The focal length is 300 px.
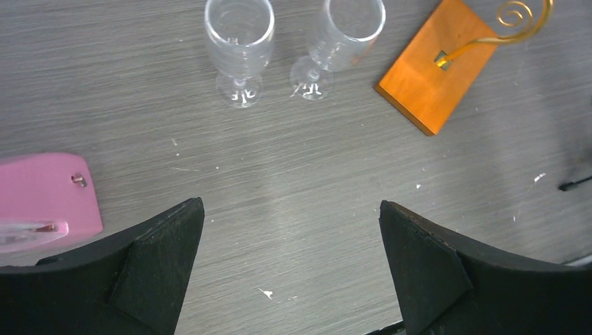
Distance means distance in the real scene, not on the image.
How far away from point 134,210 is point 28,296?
381 mm

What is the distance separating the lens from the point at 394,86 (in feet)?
1.496

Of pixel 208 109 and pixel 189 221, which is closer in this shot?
pixel 189 221

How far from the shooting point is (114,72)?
403 mm

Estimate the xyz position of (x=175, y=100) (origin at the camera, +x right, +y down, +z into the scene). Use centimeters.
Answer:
(-16.6, -9.3, 41.4)

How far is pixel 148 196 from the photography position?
0.399m

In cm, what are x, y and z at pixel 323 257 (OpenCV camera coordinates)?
(4.0, 12.9, 43.6)

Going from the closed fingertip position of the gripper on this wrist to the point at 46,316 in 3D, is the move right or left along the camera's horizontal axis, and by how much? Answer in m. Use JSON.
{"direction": "left", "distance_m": 0.045}

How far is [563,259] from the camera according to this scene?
1.681 feet

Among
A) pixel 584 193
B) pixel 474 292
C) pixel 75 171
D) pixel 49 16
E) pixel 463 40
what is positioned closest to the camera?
pixel 474 292

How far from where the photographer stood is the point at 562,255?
1.684ft

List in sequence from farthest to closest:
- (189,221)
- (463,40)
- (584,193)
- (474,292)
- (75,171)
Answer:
(584,193)
(463,40)
(75,171)
(189,221)
(474,292)

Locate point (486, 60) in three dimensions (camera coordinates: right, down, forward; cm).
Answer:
(31.3, -17.7, 49.0)

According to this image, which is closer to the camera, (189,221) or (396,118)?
(189,221)

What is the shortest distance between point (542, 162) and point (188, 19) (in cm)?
62.5

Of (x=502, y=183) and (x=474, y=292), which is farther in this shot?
(x=502, y=183)

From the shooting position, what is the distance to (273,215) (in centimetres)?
42.7

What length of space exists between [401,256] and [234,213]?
32.6 centimetres

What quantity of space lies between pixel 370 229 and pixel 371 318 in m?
0.130

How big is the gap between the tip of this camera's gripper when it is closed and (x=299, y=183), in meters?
0.289

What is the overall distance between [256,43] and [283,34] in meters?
0.216

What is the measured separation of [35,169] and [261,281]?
0.289m

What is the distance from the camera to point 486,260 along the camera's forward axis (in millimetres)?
73

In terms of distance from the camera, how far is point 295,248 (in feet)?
1.409

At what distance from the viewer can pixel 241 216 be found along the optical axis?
41.9 cm

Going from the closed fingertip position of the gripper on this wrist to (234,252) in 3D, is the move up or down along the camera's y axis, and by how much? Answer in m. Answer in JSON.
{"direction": "down", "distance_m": 0.098}

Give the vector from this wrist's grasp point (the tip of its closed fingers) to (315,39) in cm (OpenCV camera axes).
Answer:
(2.4, -15.2, 16.2)
